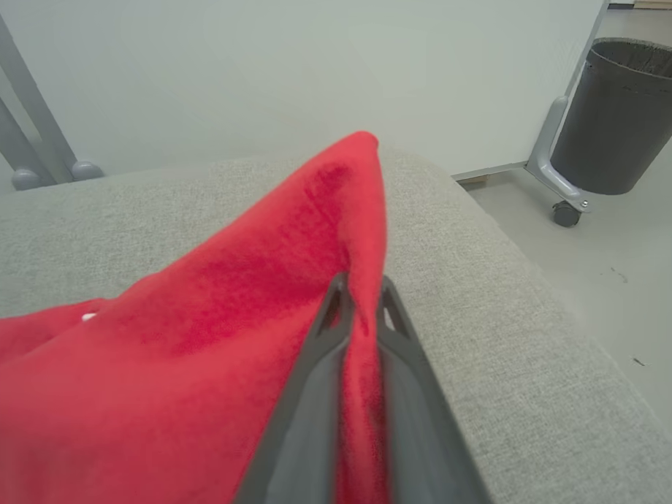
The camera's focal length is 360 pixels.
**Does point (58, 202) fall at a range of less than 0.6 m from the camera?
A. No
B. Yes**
B

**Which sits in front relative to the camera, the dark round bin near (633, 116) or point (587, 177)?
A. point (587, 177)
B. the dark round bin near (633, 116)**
B

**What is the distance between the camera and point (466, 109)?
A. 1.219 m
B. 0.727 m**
B

